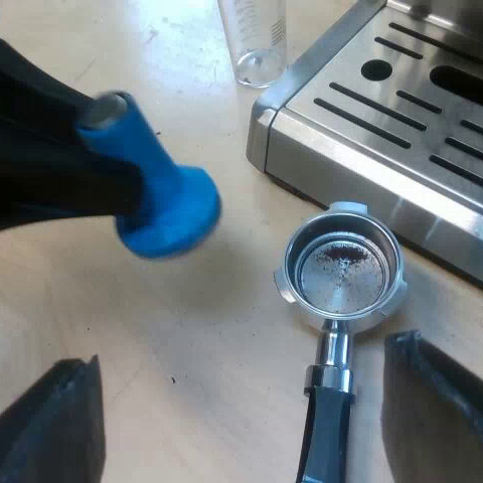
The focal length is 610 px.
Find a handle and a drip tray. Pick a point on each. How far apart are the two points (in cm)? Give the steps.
Handle: at (322, 465), depth ≈ 28.9 cm
Drip tray: at (418, 121), depth ≈ 35.3 cm
Difference in the image plane ≈ 18.6 cm
Depth difference = 35.3 - 28.9 = 6.4 cm
Total distance = √(difference in the image plane² + depth difference²) = √(18.6² + 6.4²) = 19.7 cm
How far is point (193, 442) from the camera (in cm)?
33.3
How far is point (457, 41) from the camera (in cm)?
38.2
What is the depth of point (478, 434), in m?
0.08
